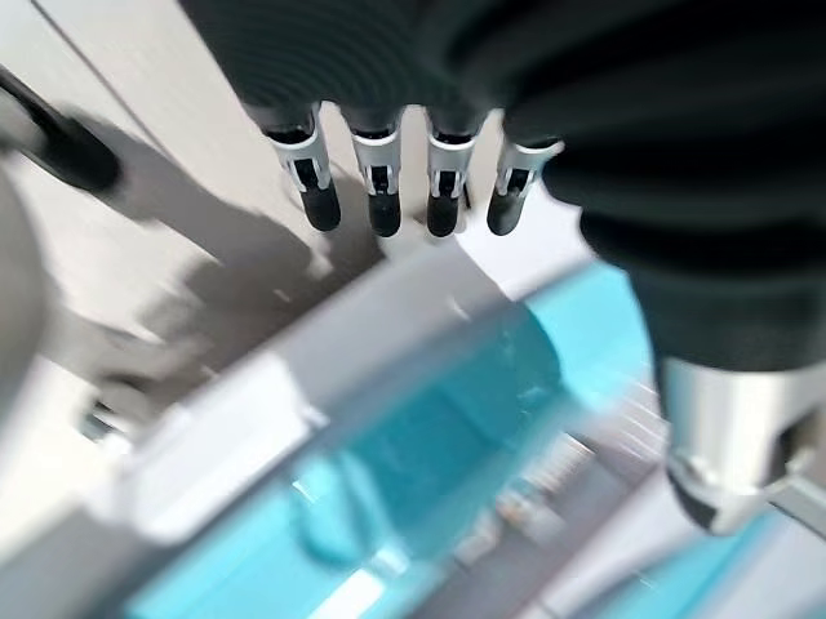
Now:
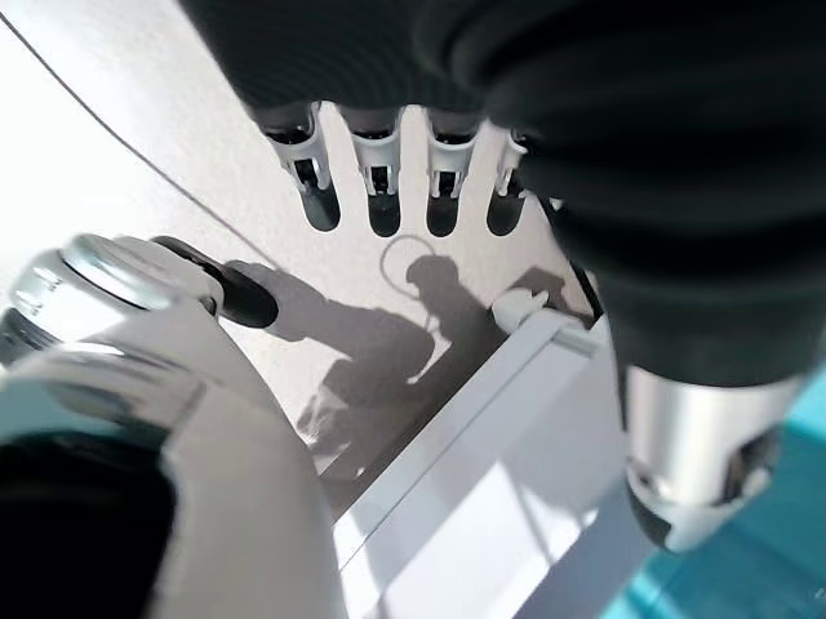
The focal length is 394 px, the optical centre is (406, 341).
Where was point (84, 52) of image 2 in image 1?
out of view
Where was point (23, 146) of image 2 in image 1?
out of view
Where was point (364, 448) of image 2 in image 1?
[221, 353]
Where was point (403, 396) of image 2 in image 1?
[271, 306]
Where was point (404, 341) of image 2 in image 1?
[279, 249]
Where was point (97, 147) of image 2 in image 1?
out of view
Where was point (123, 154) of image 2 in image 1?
out of view
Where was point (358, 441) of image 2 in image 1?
[214, 345]
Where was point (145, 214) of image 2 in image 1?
out of view
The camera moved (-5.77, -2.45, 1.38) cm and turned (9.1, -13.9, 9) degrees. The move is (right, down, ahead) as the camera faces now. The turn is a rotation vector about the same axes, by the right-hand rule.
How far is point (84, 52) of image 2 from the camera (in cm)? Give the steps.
Same point in image 1: out of view, so can't triangulate
Estimated depth ≈ 48.0 cm
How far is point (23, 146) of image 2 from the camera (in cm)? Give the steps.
Same point in image 1: out of view, so can't triangulate
Estimated depth ≈ 48.0 cm
